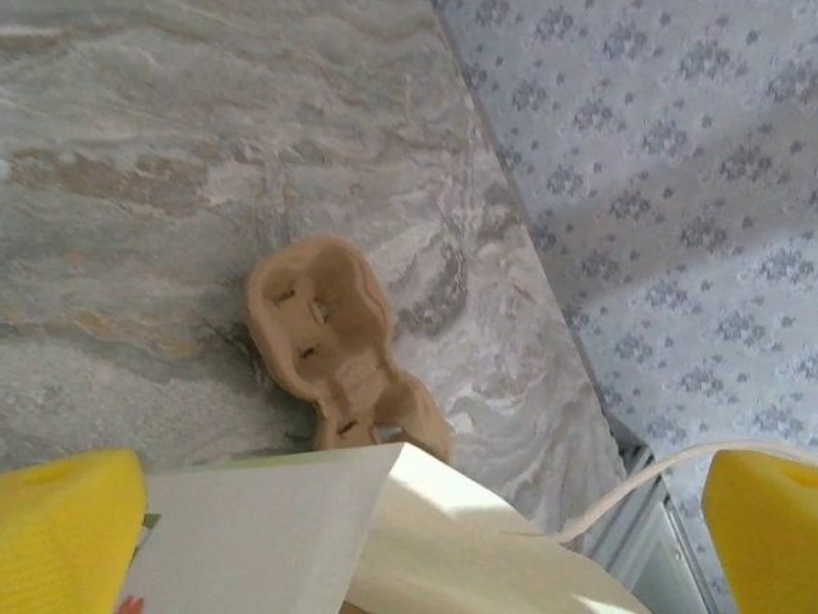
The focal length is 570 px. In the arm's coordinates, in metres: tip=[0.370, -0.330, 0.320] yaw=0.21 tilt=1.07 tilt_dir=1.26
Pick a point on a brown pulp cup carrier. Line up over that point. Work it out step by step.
Brown pulp cup carrier: at (319, 315)
Going straight down, the gripper lands at: (46, 503)
Error right in the picture ≈ 0.150 m
Error up in the picture ≈ 0.138 m
Picture right, in the arm's axes = (cos(yaw), sin(yaw)) = (cos(0.21), sin(0.21)) = (0.978, 0.208)
Picture up, in the arm's axes = (-sin(yaw), cos(yaw)) = (-0.208, 0.978)
Move = error right × picture right + error up × picture up = 0.150 × (0.978, 0.208) + 0.138 × (-0.208, 0.978) = (0.118, 0.166) m
Goal = tip + move = (0.370, -0.330) + (0.118, 0.166) = (0.488, -0.164) m
Length of the move = √(0.118² + 0.166²) = 0.204 m
Already lined up (within 0.02 m)? 0.204 ≥ 0.02, so no
